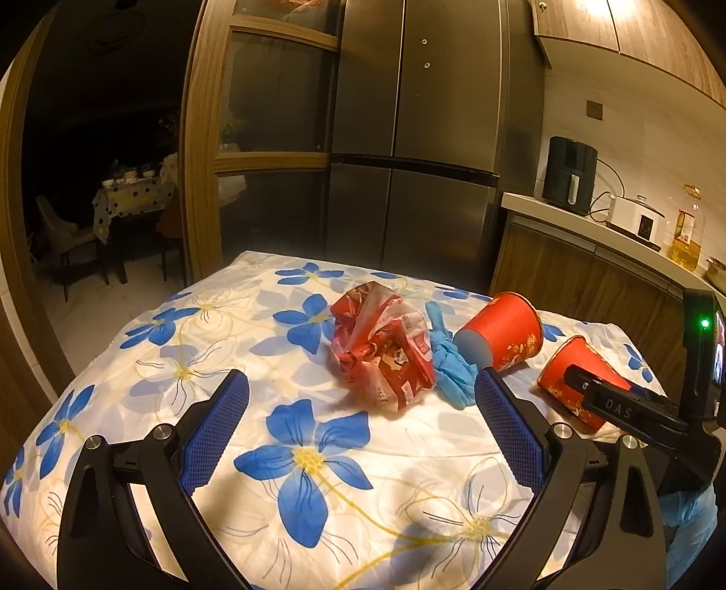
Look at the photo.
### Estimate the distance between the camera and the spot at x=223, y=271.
437 mm.

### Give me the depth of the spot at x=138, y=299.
1442 mm.

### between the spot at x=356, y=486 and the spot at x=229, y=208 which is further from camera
The spot at x=229, y=208.

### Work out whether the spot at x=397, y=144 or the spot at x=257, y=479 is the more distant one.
The spot at x=397, y=144.

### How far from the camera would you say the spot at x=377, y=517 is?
125 mm.

